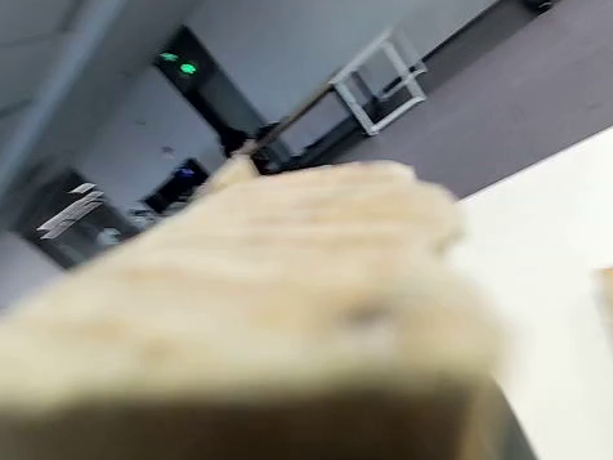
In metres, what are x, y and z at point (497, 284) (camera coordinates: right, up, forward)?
(0.164, -0.047, 0.327)

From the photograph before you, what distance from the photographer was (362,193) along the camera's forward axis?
0.342 feet

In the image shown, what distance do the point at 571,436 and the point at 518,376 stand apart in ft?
0.164

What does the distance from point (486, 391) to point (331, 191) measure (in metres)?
0.062

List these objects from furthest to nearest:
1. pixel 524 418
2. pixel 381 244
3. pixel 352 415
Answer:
pixel 524 418 > pixel 381 244 > pixel 352 415

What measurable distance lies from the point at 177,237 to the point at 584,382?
25.0cm

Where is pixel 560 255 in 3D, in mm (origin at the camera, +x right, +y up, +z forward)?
(202, -20, 300)

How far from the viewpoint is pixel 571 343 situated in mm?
244

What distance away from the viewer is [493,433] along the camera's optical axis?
0.060m

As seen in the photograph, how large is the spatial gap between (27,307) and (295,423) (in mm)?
54

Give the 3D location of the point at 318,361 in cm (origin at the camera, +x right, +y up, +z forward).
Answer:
(0.2, -1.9, 5.7)

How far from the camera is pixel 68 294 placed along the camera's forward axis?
74mm

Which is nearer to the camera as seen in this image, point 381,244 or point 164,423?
point 164,423

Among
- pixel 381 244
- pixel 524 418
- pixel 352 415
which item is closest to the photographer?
pixel 352 415

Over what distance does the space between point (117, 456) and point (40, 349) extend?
0.069ft

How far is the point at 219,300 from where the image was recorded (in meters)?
0.068

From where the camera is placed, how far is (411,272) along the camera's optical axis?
0.074 m

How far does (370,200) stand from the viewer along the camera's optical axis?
0.331ft

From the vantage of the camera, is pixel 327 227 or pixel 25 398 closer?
pixel 25 398

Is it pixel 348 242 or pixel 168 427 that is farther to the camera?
pixel 348 242

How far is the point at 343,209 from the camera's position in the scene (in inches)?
3.83

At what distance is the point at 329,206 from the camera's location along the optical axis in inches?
3.87

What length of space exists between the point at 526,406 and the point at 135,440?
0.257 metres
